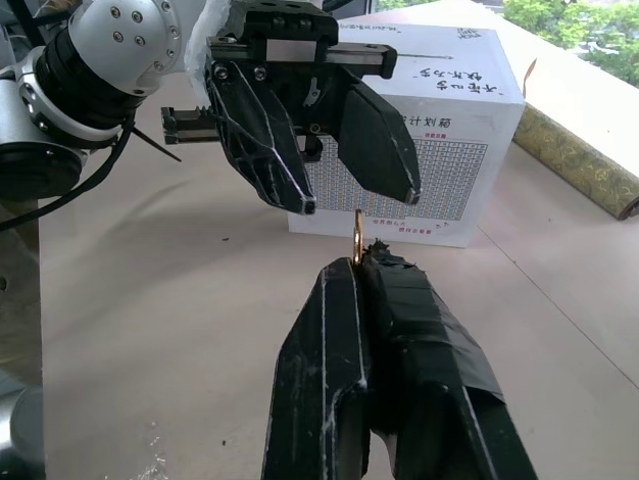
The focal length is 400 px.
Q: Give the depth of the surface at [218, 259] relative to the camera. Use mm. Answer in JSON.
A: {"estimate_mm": 363}
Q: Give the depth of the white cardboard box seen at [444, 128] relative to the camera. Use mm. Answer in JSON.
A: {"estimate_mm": 332}
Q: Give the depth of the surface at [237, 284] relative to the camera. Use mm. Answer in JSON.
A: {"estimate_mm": 346}
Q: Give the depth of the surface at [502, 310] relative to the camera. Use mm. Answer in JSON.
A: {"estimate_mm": 344}
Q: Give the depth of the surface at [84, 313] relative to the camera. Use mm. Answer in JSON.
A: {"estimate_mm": 325}
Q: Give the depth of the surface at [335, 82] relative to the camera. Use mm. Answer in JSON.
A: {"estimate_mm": 179}
